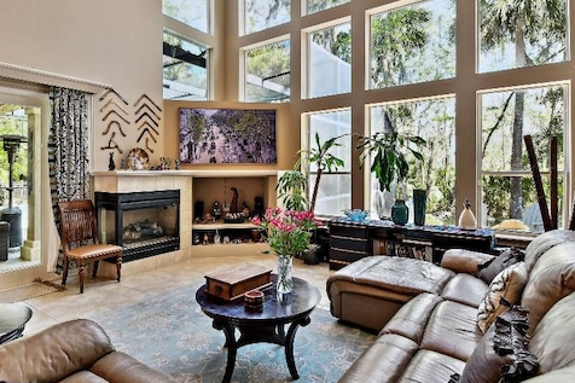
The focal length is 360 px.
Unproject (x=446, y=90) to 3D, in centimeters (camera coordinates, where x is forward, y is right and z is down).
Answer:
(489, 214, -139)

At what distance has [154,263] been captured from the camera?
517cm

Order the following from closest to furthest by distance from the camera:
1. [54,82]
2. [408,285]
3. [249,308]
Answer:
[249,308] < [408,285] < [54,82]

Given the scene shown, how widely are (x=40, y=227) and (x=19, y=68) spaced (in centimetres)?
199

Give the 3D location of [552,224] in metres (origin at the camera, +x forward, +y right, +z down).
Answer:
(3.86, 2.72, 0.32)

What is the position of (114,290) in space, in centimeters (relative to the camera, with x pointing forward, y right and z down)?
(423, -207, 117)

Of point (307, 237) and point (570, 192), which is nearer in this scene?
point (307, 237)

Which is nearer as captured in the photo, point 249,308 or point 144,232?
point 249,308

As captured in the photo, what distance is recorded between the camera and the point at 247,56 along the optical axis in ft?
22.4

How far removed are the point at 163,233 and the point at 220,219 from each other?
1022 mm

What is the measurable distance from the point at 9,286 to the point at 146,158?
7.81 feet

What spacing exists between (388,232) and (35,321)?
4125mm

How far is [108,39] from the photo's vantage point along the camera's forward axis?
4860mm

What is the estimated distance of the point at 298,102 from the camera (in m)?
6.18

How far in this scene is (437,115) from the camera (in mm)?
5079

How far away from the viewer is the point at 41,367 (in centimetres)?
169

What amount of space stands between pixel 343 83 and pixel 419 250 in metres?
2.88

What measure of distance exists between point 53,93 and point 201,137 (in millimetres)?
2273

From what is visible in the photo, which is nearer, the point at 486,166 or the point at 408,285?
the point at 408,285

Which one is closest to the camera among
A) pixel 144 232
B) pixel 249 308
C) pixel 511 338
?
pixel 511 338

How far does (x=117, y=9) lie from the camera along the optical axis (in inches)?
195

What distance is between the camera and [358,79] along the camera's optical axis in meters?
5.57

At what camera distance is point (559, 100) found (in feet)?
14.1
